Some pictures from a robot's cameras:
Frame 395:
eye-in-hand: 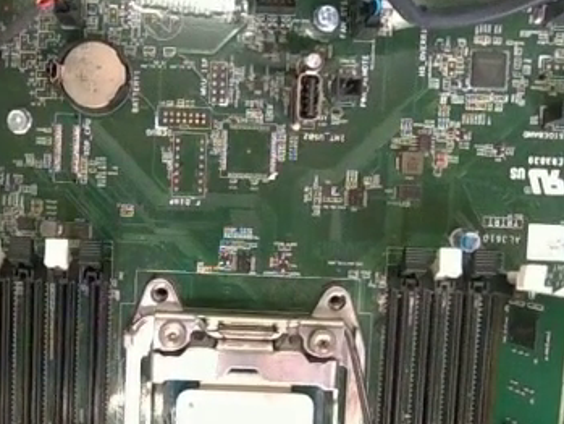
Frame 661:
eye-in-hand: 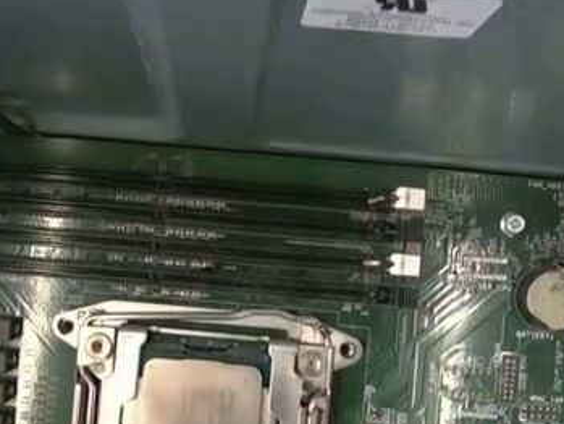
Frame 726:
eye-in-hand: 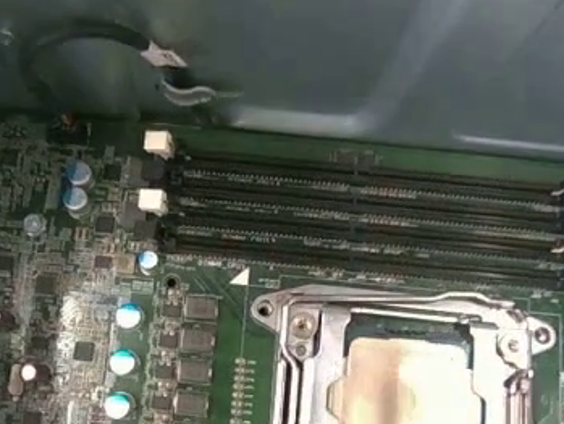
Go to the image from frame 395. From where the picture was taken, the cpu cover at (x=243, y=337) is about 19.6 centimeters away.
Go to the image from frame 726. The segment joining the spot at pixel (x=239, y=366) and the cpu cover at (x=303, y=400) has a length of 2.3 centimeters.
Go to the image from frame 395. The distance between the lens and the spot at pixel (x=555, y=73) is 21.3 centimeters.
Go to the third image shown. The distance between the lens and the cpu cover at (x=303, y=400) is 20.4 centimeters.
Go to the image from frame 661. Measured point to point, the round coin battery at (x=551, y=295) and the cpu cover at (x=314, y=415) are 8.7 centimeters apart.
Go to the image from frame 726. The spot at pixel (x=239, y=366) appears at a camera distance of 20.9 centimeters.
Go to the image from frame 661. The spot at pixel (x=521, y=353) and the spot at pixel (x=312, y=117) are 11.0 centimeters apart.
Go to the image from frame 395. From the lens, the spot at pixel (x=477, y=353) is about 20.6 centimeters away.
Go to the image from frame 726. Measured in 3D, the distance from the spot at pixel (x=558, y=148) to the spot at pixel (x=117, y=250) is 15.7 centimeters.
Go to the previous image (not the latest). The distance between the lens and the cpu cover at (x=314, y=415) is 20.4 centimeters.
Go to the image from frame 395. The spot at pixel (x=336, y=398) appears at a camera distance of 20.1 centimeters.
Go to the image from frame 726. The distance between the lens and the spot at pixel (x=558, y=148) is 23.5 centimeters.
